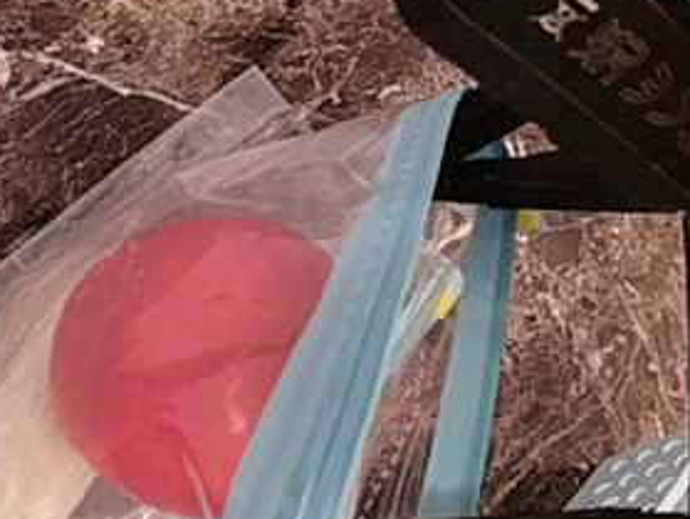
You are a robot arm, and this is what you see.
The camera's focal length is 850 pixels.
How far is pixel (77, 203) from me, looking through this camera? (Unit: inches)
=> It's 11.7in away.
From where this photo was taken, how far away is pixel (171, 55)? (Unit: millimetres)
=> 342mm, roughly.
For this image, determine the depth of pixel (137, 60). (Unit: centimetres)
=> Approximately 33.4cm.
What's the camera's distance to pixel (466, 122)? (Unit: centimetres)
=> That's 18.4cm.
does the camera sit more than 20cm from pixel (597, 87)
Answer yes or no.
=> no
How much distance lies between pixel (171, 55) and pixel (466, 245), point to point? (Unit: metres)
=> Roughly 0.151m.
